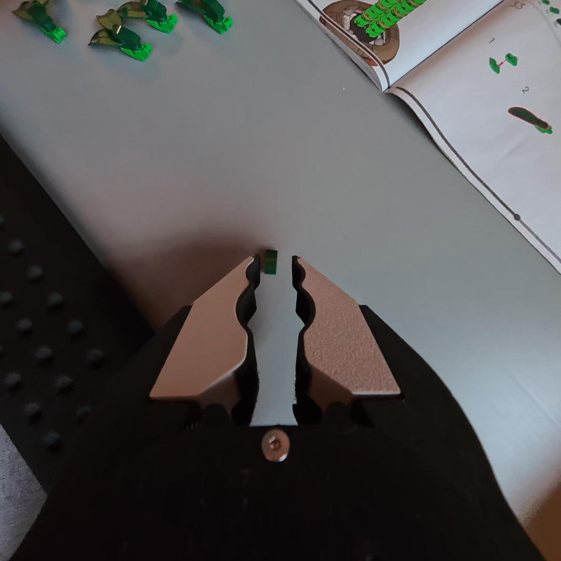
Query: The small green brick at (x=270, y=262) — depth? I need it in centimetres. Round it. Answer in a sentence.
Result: The small green brick at (x=270, y=262) has a depth from the camera of 16 centimeters.
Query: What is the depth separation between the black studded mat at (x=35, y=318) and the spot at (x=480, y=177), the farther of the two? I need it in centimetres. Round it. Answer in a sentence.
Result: Subtracting the depth of the black studded mat at (x=35, y=318) from that of the spot at (x=480, y=177) gives 3 centimeters.
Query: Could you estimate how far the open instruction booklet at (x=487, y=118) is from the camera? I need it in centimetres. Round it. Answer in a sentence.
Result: Seen from the camera, the open instruction booklet at (x=487, y=118) lies at a depth of 18 centimeters.
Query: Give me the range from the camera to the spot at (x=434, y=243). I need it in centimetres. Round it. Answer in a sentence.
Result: The camera is separated from the spot at (x=434, y=243) by 17 centimeters.
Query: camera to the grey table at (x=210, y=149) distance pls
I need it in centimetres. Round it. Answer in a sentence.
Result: Along the camera's viewing axis, the grey table at (x=210, y=149) is 18 centimeters out.
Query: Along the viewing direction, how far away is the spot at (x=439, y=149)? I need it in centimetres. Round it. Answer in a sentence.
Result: The image puts the spot at (x=439, y=149) at a depth of 18 centimeters.
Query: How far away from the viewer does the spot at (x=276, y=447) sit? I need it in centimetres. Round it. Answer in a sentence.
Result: In camera coordinates, the spot at (x=276, y=447) has a depth of 5 centimeters.
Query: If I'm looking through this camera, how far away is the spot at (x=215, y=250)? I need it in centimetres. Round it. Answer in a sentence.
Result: From the viewpoint of this photo, the spot at (x=215, y=250) is 17 centimeters away.
